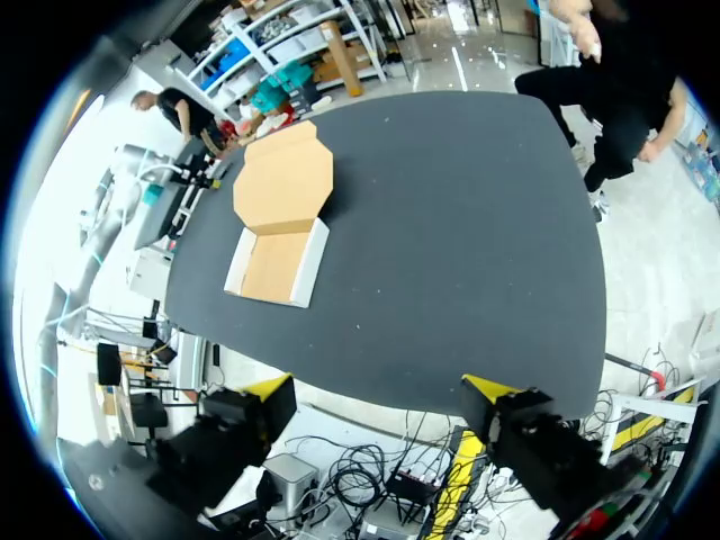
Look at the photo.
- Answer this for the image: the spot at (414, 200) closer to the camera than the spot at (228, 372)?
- Yes.
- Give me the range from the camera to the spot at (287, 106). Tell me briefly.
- Depth: 204.1 cm.
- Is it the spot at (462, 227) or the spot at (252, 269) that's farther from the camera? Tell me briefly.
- The spot at (252, 269), I'd say.
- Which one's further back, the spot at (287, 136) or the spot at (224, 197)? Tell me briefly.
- My answer is the spot at (224, 197).
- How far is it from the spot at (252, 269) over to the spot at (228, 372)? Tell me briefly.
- I get 139.6 cm.
